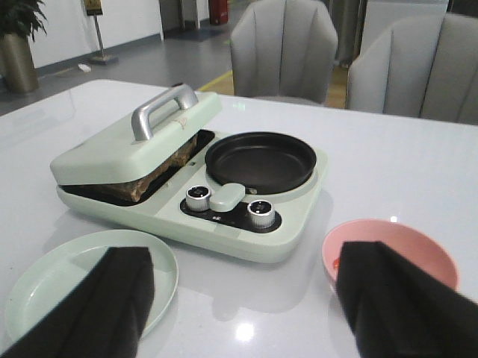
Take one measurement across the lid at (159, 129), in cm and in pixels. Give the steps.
Physical span ≈ 25.8 cm
Endpoints: (71, 184), (216, 95)
Span in pixels = √((216 − 71)² + (184 − 95)²) = 170 px
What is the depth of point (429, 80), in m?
1.210
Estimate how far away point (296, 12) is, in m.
1.699
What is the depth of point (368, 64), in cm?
120.7
